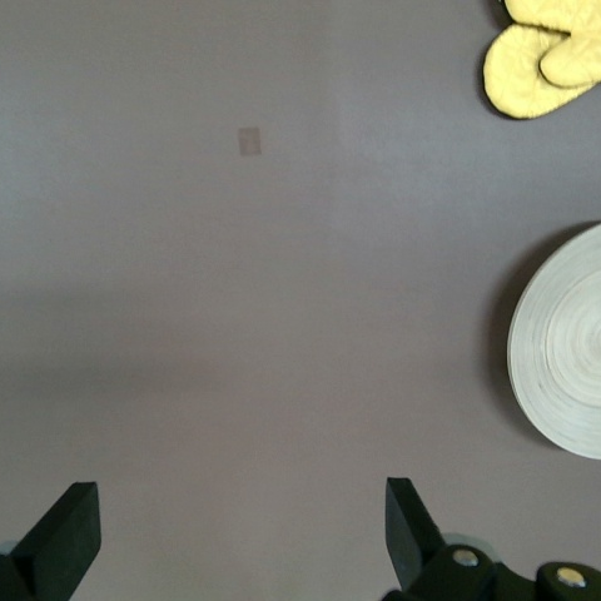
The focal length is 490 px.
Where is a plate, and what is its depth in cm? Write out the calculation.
Location: (590, 337)
Endpoints: (590, 229), (590, 457)
Span in the image = 457 - 229 = 228 px
Real span ≈ 28.3 cm
Distance = focal length · real span / span in the image = 490 · 28.3 / 228 = 60.8 cm
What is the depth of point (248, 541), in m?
0.64
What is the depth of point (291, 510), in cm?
63.0
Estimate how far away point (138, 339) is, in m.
0.58
